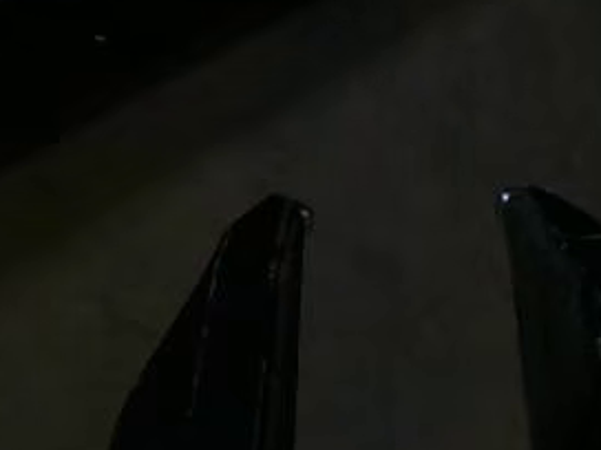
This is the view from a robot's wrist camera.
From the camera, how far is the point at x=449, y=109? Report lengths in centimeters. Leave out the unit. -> 41.0
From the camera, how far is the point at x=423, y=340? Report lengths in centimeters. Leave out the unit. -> 48.7
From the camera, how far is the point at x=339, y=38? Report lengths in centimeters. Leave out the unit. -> 35.1
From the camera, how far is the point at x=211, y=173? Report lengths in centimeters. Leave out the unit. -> 34.9
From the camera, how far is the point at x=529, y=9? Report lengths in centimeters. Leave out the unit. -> 40.9
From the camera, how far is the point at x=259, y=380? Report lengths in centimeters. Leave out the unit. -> 7.8
